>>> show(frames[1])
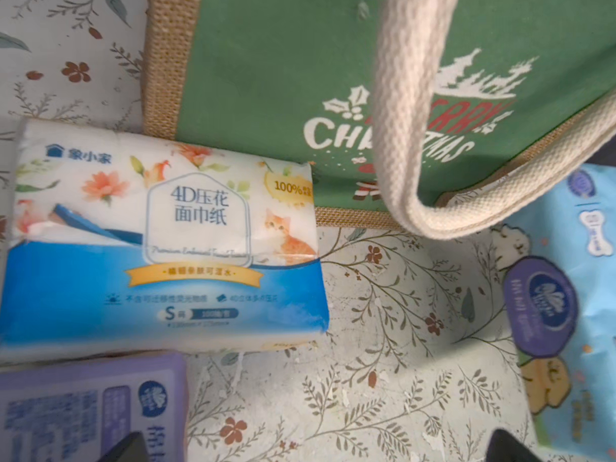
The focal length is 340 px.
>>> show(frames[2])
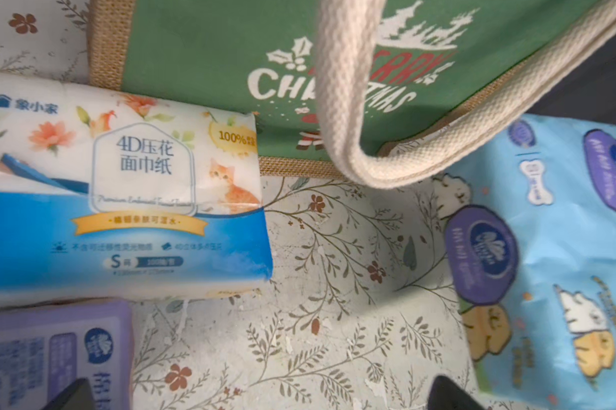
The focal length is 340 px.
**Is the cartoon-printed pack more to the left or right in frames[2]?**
Right.

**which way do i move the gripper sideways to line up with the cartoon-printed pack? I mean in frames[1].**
Right.

